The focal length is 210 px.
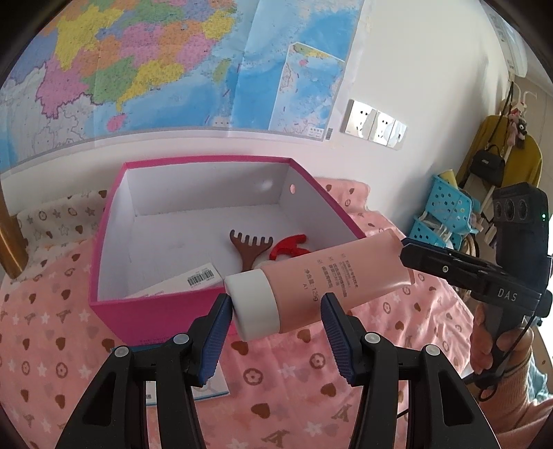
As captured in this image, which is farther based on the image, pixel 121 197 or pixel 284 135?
pixel 284 135

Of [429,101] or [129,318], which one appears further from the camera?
[429,101]

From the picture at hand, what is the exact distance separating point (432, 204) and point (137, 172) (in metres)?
1.003

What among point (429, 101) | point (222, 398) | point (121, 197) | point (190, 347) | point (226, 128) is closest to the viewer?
point (190, 347)

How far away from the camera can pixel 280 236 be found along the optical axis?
364mm

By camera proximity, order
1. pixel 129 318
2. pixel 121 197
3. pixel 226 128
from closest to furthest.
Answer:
pixel 129 318 → pixel 121 197 → pixel 226 128

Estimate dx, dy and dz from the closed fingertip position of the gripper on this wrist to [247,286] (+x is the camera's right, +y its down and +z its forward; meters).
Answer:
(-0.016, -0.010, -0.014)

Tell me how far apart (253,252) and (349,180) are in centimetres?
36.1

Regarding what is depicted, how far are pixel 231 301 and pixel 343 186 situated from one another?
464mm

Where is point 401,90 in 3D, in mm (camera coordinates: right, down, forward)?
(323, -399, 376)

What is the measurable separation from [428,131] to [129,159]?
0.837 meters

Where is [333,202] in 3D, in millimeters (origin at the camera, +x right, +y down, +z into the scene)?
(80, -57, 293)

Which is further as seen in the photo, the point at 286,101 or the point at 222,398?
the point at 286,101

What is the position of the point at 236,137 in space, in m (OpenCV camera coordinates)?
(-0.073, -0.190, 0.344)

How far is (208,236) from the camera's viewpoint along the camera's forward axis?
0.328 meters

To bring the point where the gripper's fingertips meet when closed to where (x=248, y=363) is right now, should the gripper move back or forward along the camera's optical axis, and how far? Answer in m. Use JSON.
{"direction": "forward", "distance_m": 0.074}

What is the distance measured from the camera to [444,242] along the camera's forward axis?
2.273 feet

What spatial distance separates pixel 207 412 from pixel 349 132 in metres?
0.551

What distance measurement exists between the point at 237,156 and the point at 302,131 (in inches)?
6.05

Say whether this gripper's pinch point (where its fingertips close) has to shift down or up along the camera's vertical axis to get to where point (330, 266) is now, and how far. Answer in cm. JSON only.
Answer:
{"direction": "up", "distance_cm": 1.9}

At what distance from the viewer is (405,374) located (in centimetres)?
6.0

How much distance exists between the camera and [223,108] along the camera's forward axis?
11.67 inches

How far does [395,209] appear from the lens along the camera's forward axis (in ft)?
2.402

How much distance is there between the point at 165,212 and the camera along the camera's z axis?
0.338m

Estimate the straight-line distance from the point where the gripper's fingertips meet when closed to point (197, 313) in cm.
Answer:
7.7

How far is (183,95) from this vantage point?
0.250 m

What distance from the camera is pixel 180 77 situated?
0.227 metres
